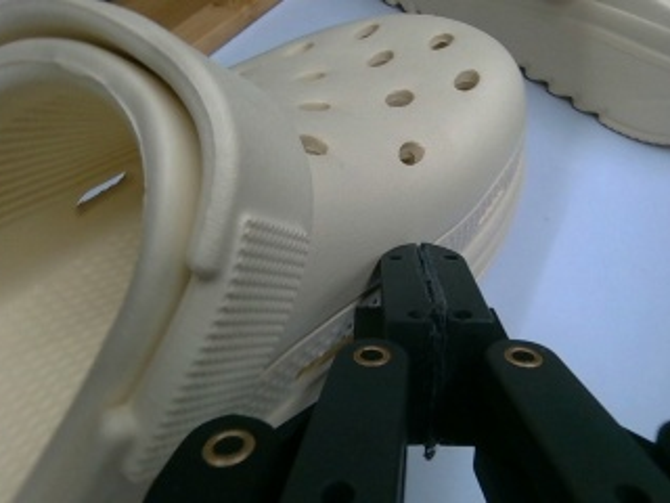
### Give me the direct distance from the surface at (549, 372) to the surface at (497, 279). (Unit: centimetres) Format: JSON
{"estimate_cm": 10.3}

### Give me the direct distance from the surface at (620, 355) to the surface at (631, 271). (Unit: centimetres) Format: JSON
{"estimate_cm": 3.6}

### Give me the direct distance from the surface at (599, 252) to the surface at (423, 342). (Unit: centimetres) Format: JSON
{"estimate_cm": 12.7}

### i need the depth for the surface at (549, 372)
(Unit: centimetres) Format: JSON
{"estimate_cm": 6.4}

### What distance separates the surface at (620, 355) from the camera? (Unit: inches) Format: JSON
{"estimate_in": 5.7}

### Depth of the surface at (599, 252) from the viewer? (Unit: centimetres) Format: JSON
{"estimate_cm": 16.8}

